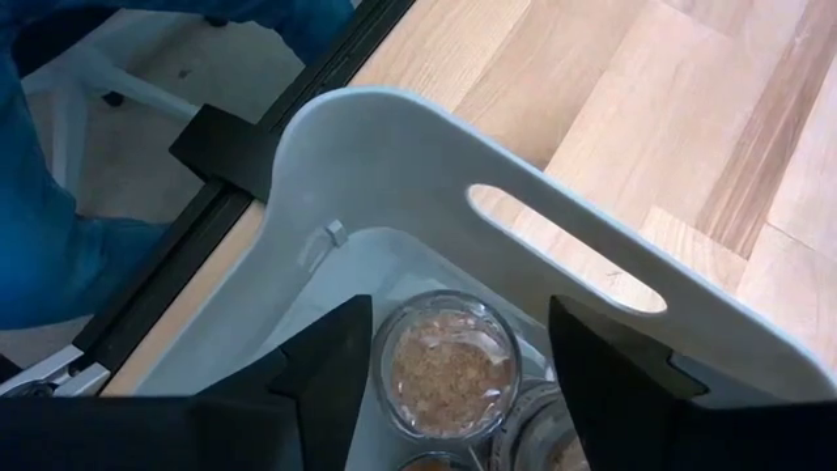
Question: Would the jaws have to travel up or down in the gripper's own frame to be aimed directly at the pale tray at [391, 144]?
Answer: Shift up.

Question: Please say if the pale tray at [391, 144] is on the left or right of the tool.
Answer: Looks like left.

